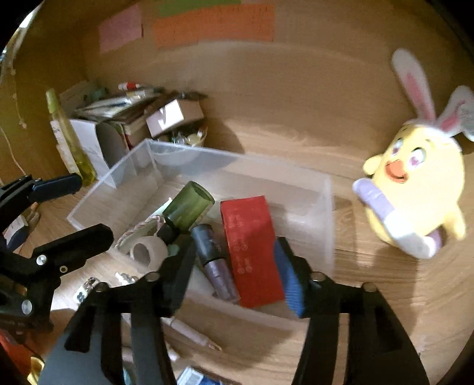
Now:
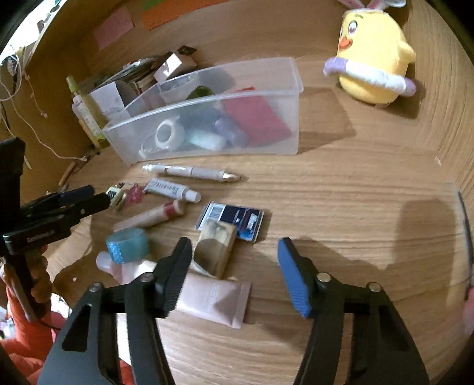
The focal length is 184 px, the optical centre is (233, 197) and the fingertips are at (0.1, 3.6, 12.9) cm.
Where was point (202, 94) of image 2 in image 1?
[196, 195]
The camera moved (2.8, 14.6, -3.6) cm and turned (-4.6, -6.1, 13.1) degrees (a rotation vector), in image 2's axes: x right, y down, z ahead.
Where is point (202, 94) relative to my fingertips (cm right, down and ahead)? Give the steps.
Same point in image 1: (196, 195)
Lens distortion: too large to triangulate
Estimated depth ≈ 24.4 cm
Right of the camera ≈ -4.7 cm
Down from the camera ≈ -15.6 cm
Offset = (right, down, depth) - fingertips = (-4.7, -15.6, 24.4) - (0.1, 3.6, 12.9) = (-4.8, -19.2, 11.5) cm
Between the fingers? no
